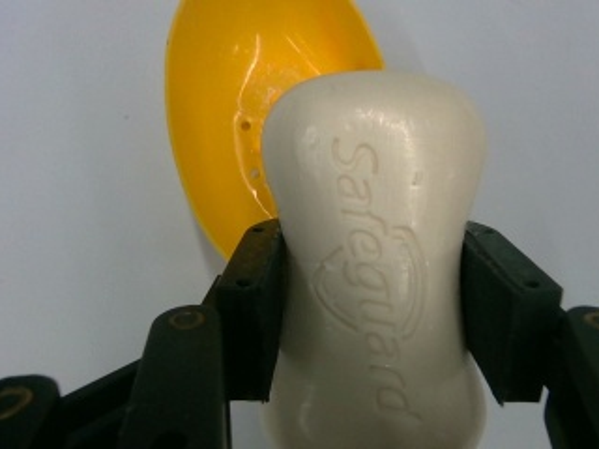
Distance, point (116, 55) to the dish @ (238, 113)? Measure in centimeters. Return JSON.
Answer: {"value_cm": 8.8}
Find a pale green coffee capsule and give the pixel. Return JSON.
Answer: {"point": null}
